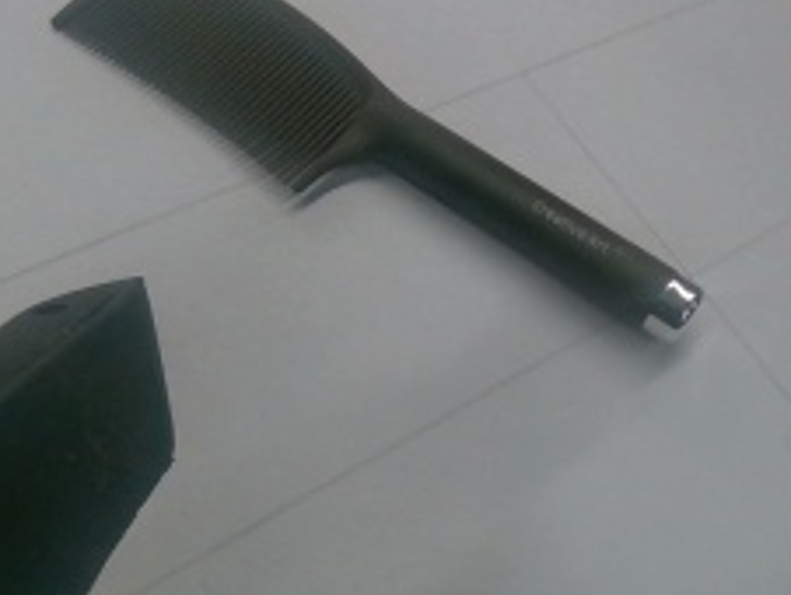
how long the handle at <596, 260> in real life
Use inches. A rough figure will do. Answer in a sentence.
At its longest, the handle at <596, 260> measures roughly 4in.
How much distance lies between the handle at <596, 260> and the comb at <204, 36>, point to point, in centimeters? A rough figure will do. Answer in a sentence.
Measured in 3D, the distance from the handle at <596, 260> to the comb at <204, 36> is 14cm.
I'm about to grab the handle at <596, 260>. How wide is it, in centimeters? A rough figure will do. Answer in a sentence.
The handle at <596, 260> has a width of 2cm.
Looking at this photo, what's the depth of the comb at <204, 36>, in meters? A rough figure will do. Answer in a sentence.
The z-distance from the camera to the comb at <204, 36> is 0.24m.
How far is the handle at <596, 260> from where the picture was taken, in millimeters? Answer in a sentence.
The distance from the camera to the handle at <596, 260> is 212mm.
